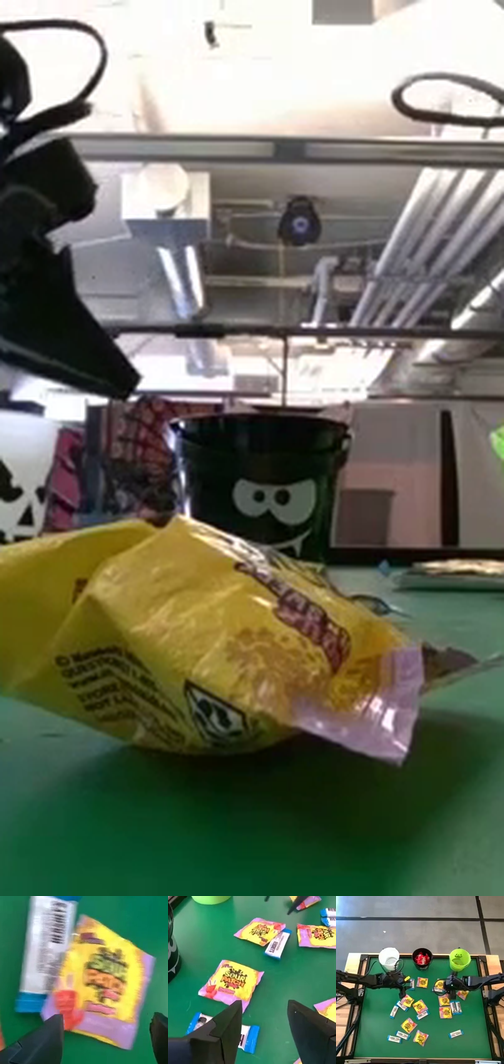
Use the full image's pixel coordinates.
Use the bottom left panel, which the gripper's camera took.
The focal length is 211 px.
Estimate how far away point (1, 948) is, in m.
0.14
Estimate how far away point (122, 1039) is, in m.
0.16
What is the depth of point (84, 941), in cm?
14.9
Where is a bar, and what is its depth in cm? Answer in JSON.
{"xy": [47, 943], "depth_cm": 14.0}
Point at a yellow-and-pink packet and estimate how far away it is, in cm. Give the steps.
Position in the image: (102, 991)
Opposite edges: (85, 1034), (123, 938)
Apparent size = √((123 - 85)² + (1034 - 938)²) = 103 px
Real size ≈ 8.0 cm
Depth = focal length · real size / apparent size = 211 · 8.0 / 103 = 16.4 cm
